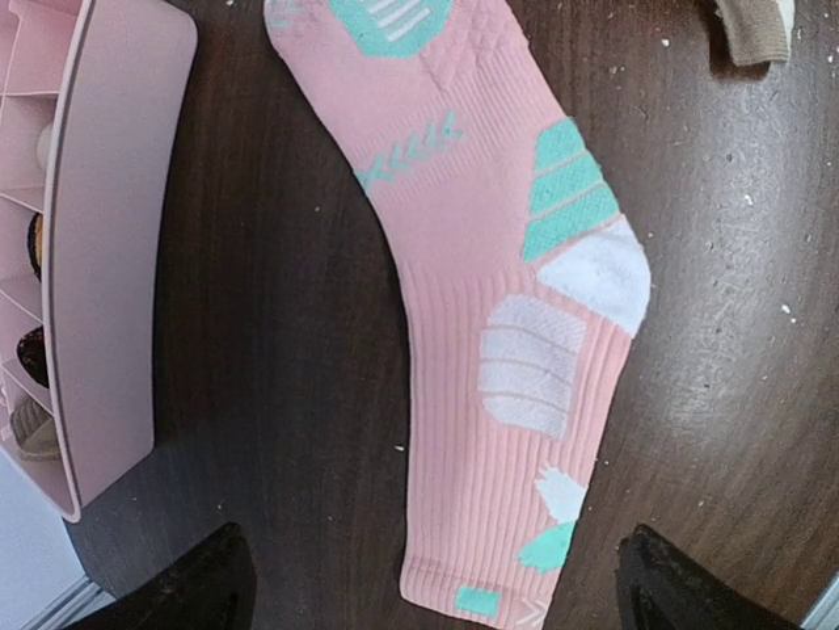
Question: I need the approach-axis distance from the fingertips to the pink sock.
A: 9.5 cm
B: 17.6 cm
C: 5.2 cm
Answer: A: 9.5 cm

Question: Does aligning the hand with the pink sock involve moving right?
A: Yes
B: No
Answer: A: Yes

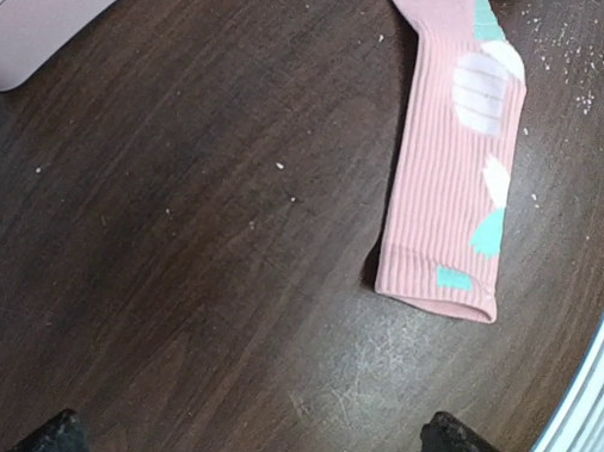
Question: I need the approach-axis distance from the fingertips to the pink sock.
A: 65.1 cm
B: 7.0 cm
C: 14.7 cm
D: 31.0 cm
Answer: C: 14.7 cm

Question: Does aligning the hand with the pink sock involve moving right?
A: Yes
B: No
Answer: A: Yes

